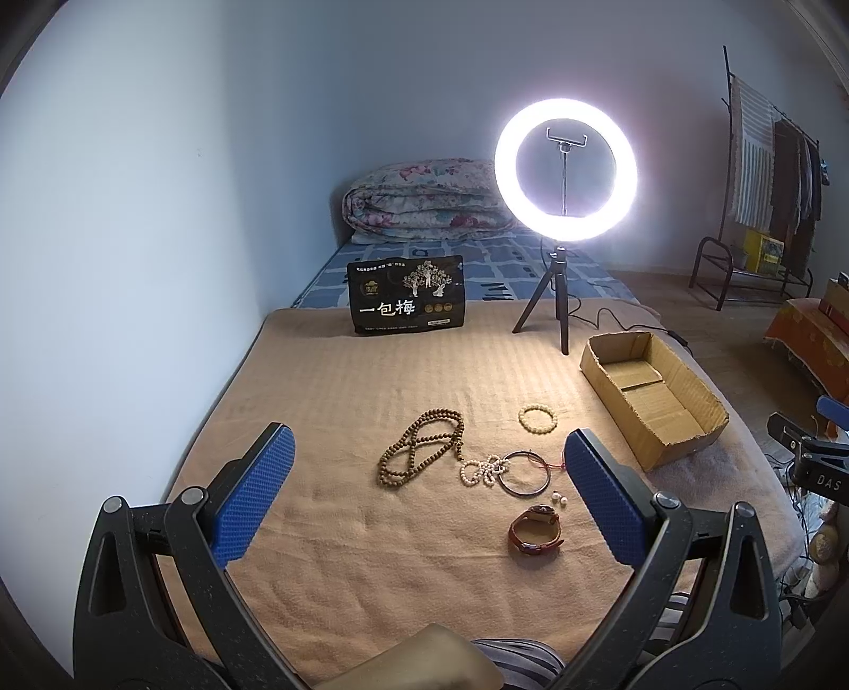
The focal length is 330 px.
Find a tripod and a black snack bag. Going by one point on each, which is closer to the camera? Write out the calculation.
Tripod: pixel (555, 272), depth ≈ 58.8 cm
Black snack bag: pixel (396, 295), depth ≈ 65.4 cm
Comparison: 58.8 < 65.4
Closer: tripod
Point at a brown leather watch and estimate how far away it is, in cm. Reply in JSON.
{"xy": [537, 523], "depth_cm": 31.7}
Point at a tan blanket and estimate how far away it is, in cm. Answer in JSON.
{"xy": [349, 566], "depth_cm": 28.4}
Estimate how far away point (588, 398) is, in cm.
48.6
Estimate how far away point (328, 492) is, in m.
0.368
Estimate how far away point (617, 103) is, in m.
1.261
